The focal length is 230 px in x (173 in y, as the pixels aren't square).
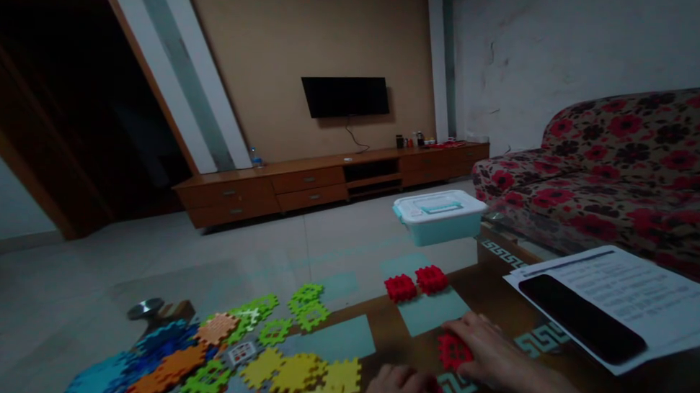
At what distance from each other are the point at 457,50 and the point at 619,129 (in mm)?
1768

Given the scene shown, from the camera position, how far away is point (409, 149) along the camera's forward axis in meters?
2.428

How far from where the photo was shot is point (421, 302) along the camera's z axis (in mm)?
493

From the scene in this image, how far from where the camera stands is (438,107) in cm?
226.0

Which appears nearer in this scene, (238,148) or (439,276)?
(439,276)

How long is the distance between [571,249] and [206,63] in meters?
2.552

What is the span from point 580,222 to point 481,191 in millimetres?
563

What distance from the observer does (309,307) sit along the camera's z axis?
540 millimetres

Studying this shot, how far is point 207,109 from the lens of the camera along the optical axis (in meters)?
1.777

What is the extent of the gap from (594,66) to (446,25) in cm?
142.6

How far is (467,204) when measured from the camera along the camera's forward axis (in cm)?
62.2

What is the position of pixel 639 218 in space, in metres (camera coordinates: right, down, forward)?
(0.976, 0.117, 0.605)

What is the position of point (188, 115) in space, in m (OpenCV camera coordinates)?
(-1.121, -0.777, 1.817)

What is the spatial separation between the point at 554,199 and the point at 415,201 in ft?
2.273

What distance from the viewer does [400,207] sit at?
682 mm

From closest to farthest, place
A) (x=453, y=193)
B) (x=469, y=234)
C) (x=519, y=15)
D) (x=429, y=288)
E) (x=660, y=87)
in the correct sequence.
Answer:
(x=429, y=288)
(x=469, y=234)
(x=453, y=193)
(x=660, y=87)
(x=519, y=15)

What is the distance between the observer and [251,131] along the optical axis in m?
2.050

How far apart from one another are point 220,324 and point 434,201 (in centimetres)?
57.1

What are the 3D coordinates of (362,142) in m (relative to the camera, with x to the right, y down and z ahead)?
(0.125, -0.725, 2.270)

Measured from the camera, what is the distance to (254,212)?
2064 millimetres

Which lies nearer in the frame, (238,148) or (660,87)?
(660,87)

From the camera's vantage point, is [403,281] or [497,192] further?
[497,192]

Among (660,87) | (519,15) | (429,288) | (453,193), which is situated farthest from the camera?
(519,15)
